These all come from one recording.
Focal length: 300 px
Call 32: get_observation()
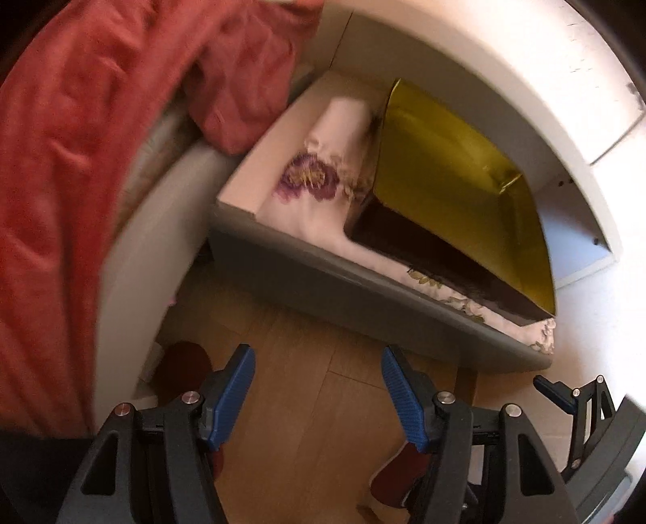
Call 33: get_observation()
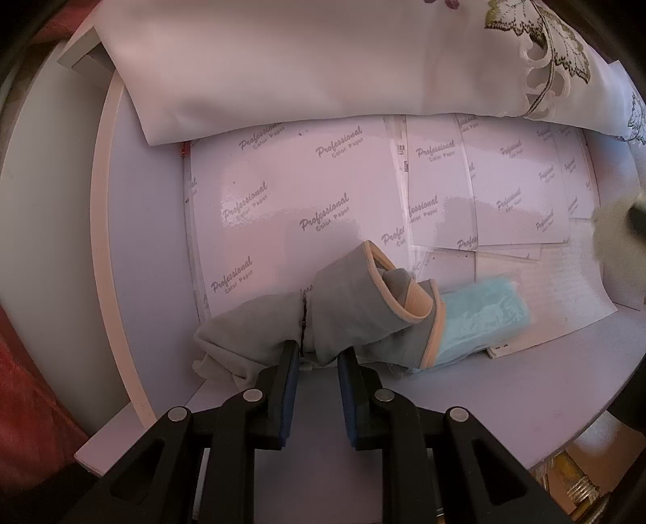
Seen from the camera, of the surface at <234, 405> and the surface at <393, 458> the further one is the surface at <234, 405>.
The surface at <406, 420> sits seven centimetres from the camera.
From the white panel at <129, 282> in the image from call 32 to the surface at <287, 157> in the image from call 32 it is eighteen centimetres.
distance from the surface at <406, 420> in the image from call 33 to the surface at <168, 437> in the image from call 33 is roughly seven centimetres
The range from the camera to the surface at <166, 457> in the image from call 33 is five centimetres.
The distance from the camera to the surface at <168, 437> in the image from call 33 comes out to six centimetres.
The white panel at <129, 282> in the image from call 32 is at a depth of nineteen centimetres.
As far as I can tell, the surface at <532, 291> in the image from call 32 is twenty-seven centimetres from the camera.
